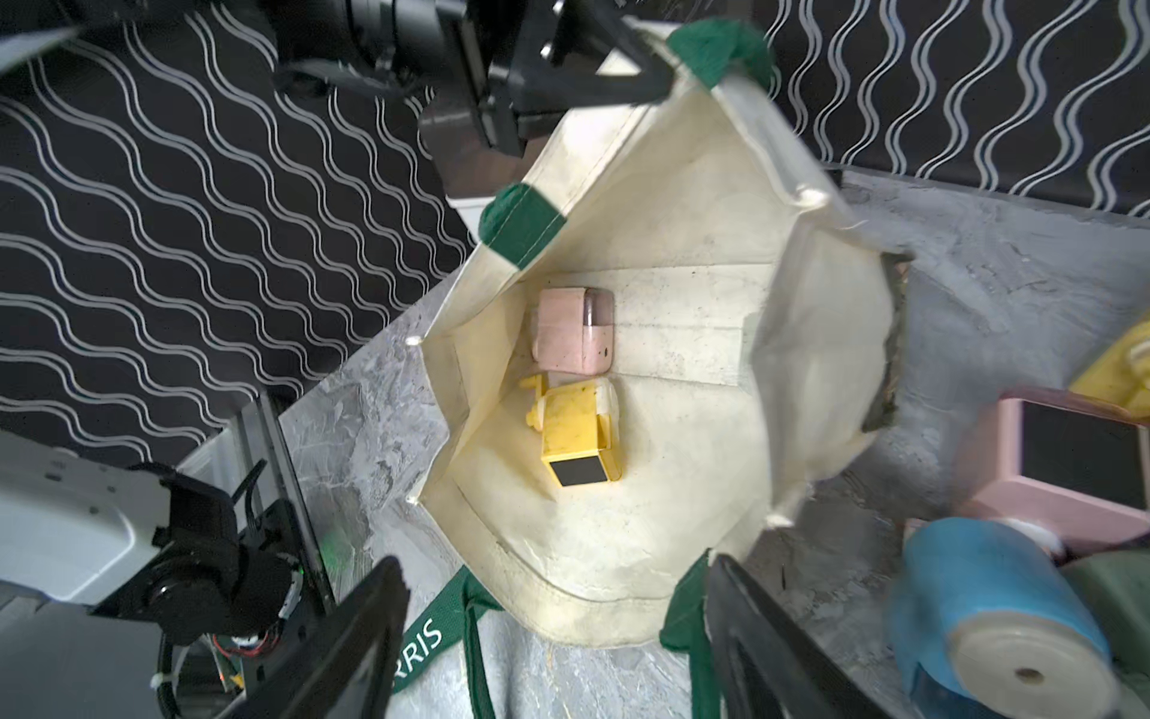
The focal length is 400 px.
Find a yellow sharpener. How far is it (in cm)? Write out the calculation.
Pixel: (572, 415)
Opposite edges: (540, 432), (618, 422)
Size in the image = √((618 - 540)² + (432 - 422)²) = 79 px
Physical size ≈ 6.6 cm
Depth = focal length × physical size / size in the image = 400 × 6.6 / 79 = 33.4 cm
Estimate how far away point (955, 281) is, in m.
0.371
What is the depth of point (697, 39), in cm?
17.1
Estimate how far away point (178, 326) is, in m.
0.482
